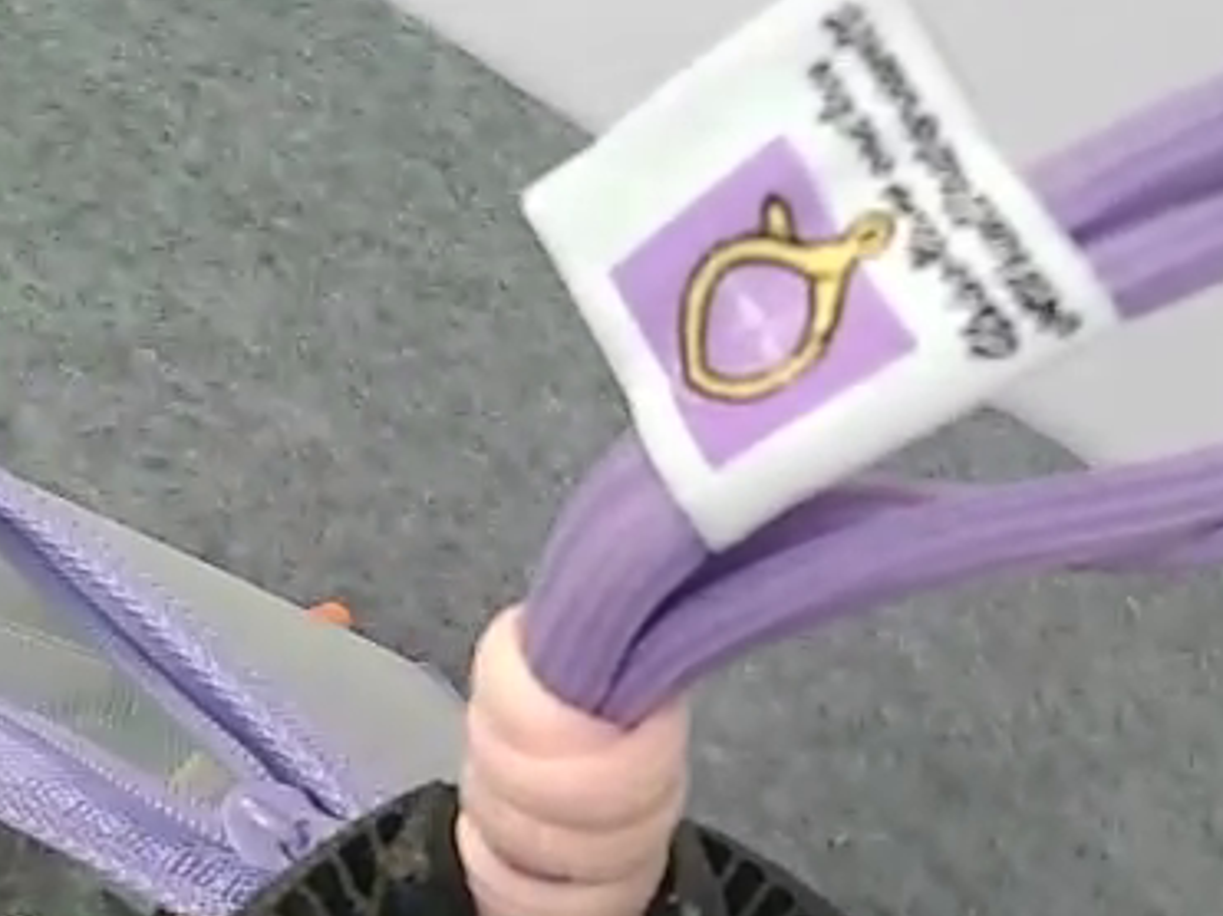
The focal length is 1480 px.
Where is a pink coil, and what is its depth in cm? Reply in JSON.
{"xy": [558, 779], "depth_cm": 9.6}
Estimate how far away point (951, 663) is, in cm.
47.5
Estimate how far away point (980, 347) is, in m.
0.079
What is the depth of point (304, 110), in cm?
48.6
